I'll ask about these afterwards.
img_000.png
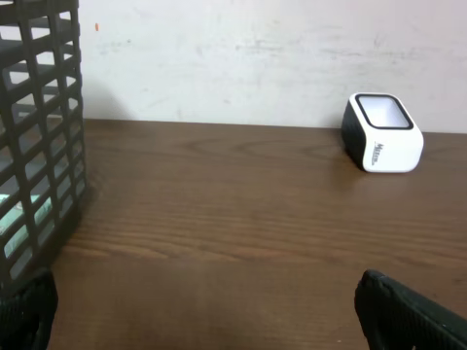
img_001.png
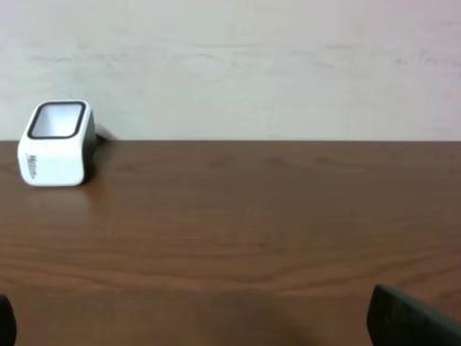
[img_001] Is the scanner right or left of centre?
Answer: Left.
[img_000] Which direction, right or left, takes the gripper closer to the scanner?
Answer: Right.
